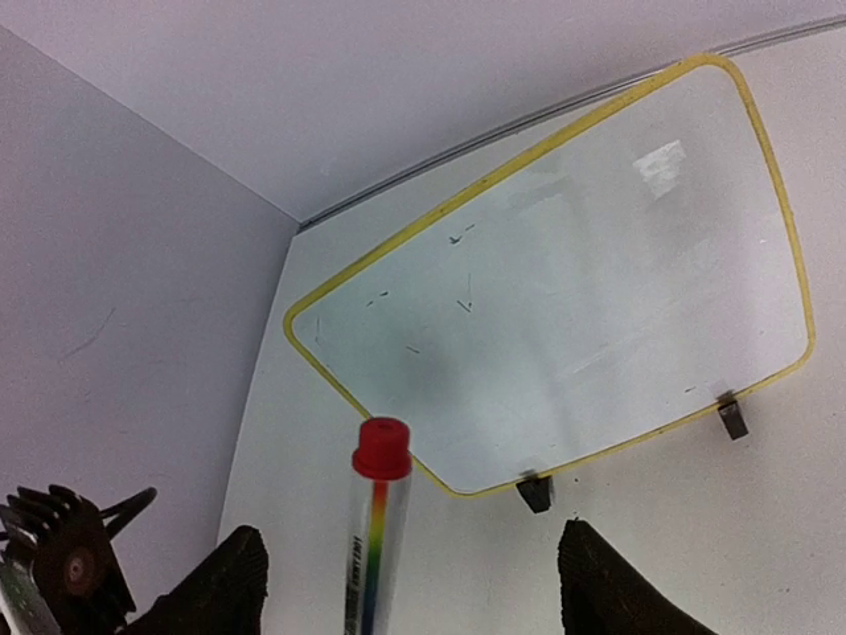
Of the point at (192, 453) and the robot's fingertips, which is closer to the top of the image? the point at (192, 453)
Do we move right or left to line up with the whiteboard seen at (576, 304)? right
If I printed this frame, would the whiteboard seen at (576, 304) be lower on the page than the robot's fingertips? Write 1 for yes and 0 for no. 0
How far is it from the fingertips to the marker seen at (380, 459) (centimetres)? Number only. 3.4
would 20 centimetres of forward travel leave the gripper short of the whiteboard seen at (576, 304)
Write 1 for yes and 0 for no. 0
